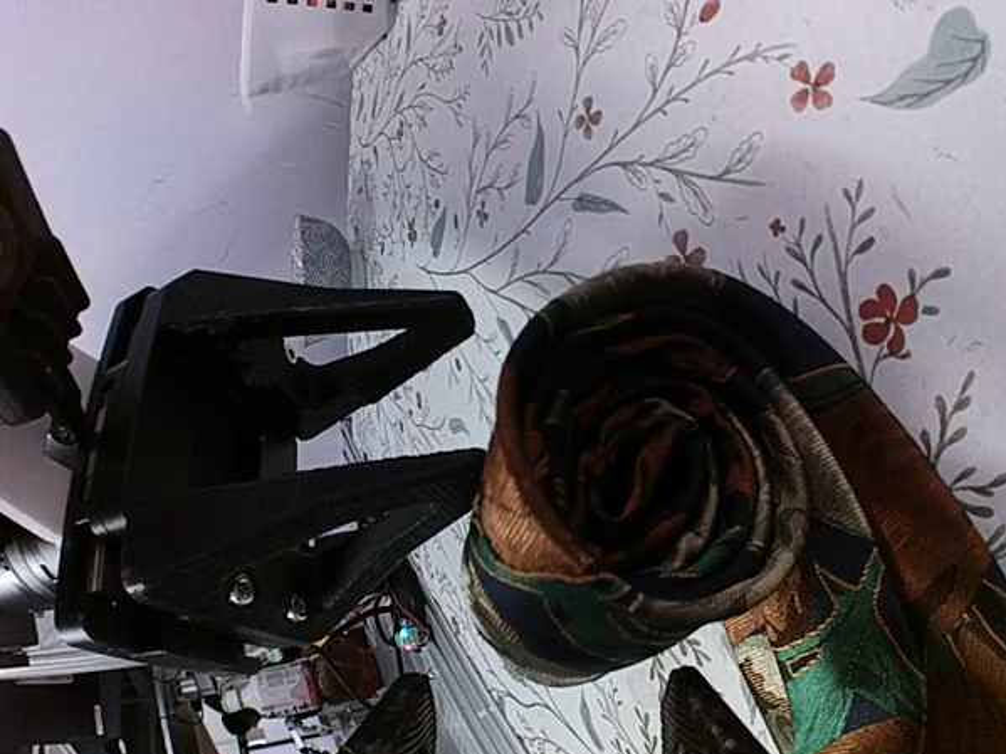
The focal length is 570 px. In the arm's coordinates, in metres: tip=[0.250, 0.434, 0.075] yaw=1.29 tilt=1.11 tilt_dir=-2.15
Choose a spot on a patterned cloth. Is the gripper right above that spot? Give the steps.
Patterned cloth: at (692, 469)
Spot straight below the gripper: (588, 678)
Offset right in the image ~ 0.000 m
Offset up in the image ~ 0.036 m
Image right, in the arm's axes = (cos(yaw), sin(yaw)) = (cos(1.29), sin(1.29)) = (0.277, 0.961)
Image up, in the arm's axes = (-sin(yaw), cos(yaw)) = (-0.961, 0.277)
Move = offset right * image right + offset up * image up = 0.000 * (0.277, 0.961) + 0.036 * (-0.961, 0.277) = (-0.035, 0.010) m
Goal = tip + move = (0.250, 0.434) + (-0.035, 0.010) = (0.215, 0.444) m
Distance to move = sqrt((-0.035)**2 + 0.010**2) = 0.036 m
Lined up (within 0.02 m)? 0.036 >= 0.02, so no
